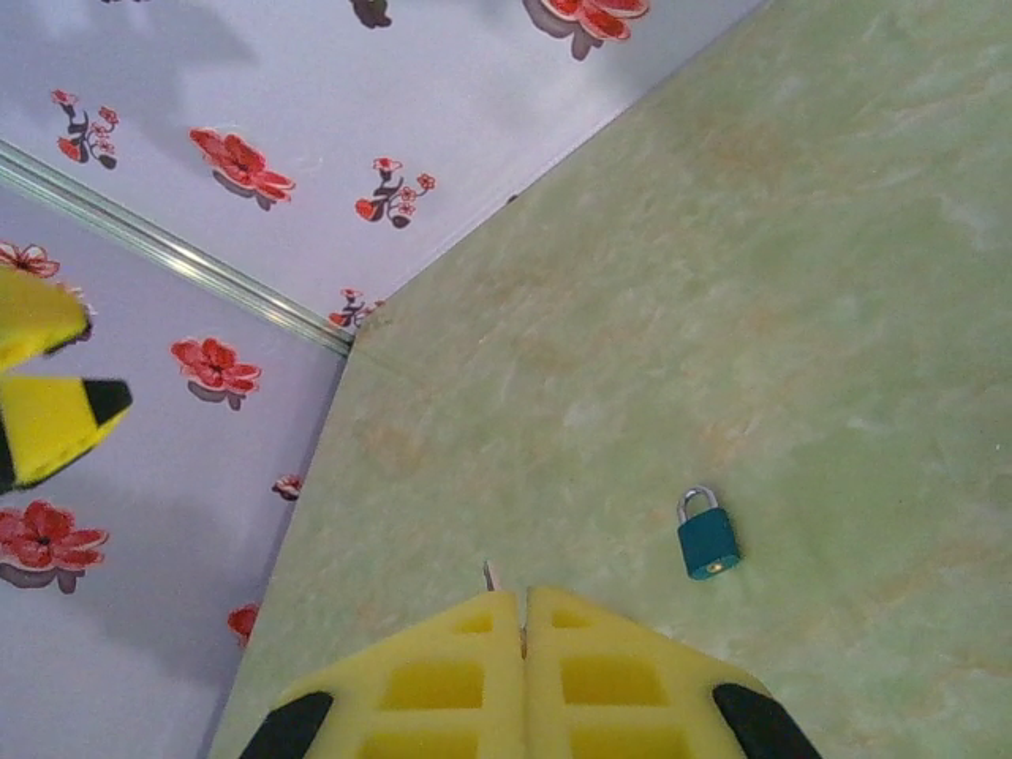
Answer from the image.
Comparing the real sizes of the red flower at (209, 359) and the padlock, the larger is the red flower.
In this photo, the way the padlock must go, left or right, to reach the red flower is left.
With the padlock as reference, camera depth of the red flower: farther.
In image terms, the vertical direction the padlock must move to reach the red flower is up.
